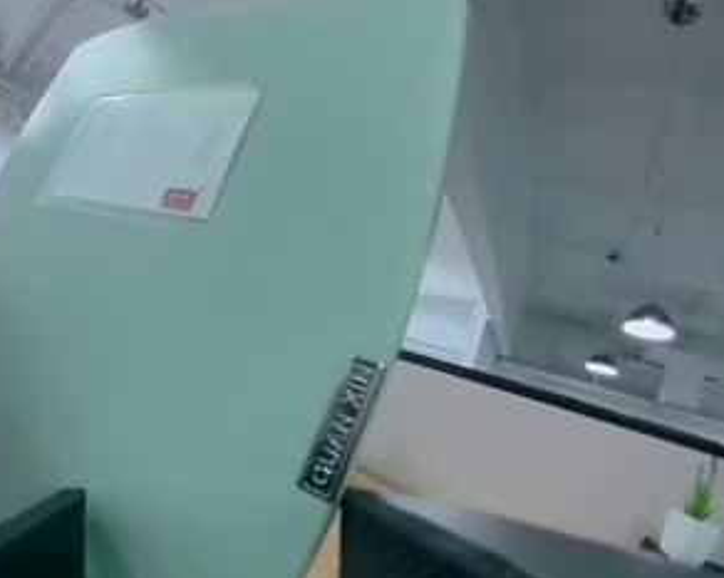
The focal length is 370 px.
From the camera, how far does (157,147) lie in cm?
10.4

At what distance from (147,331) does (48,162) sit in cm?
9.1

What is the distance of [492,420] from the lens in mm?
699

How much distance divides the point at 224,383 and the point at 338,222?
4.9cm

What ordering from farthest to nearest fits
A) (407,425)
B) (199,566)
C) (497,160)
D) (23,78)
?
(23,78), (497,160), (407,425), (199,566)

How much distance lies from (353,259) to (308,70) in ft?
0.210

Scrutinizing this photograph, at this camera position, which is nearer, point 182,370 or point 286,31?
point 182,370

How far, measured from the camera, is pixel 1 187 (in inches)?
4.16

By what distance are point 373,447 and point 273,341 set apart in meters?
0.735

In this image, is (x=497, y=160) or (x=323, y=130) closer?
(x=323, y=130)

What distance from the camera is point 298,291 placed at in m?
0.090

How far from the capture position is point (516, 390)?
0.709 m

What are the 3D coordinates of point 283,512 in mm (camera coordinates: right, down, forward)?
(-14, 50, 76)

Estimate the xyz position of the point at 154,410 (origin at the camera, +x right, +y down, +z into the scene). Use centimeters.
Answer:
(-5.1, 3.2, 8.2)

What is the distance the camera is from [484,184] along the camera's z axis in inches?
96.38

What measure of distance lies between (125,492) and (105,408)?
0.94 inches

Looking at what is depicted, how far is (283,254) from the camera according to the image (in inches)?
3.68

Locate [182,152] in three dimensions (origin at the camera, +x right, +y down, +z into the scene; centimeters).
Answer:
(-5.3, -4.4, 10.3)

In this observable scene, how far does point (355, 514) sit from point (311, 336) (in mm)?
43

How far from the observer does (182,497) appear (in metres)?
0.075

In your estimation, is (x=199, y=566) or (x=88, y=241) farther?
(x=88, y=241)

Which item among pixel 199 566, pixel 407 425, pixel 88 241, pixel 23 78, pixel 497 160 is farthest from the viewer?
pixel 23 78

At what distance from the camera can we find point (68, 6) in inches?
91.03
